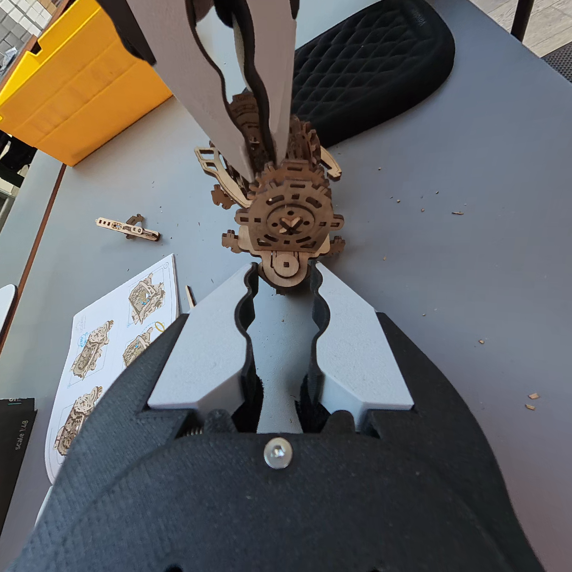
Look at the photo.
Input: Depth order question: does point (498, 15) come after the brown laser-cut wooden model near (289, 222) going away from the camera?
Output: yes
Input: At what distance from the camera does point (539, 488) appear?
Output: 9.1cm
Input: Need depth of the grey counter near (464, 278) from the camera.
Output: 12.6cm
